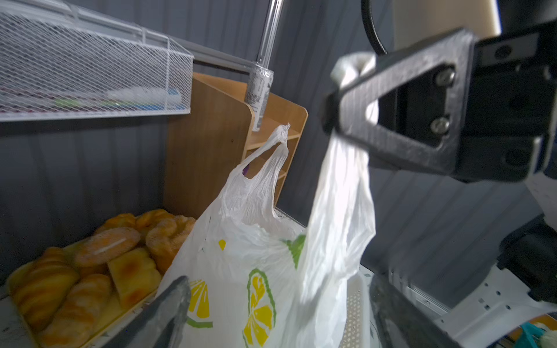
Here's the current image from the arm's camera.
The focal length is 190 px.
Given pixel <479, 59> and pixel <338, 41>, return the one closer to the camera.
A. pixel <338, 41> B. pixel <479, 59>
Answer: B.
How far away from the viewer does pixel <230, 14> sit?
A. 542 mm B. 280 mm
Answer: A.
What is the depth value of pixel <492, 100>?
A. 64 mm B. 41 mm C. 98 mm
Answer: C.
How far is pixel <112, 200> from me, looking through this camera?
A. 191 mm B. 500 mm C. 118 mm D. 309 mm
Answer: B.
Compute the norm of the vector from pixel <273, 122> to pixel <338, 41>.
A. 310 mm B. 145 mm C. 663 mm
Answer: A.
